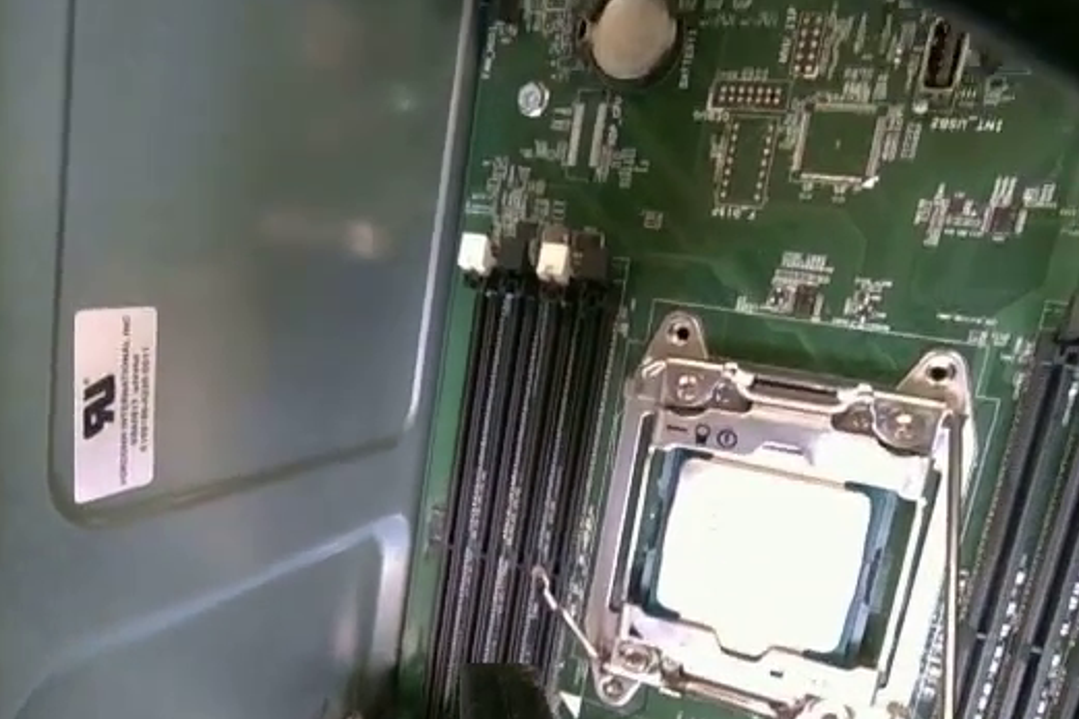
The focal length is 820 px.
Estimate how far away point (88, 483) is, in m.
0.126
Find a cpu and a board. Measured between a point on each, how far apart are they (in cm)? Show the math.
Cpu: pixel (759, 545), depth ≈ 18.7 cm
Board: pixel (771, 202), depth ≈ 18.4 cm
Difference in the image plane ≈ 7.8 cm
Depth difference = 18.7 − 18.4 = 0.3 cm
Distance = √(difference in the image plane² + depth difference²) = √(7.8² + 0.3²) = 7.8 cm
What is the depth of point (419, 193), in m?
0.202
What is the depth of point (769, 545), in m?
0.187
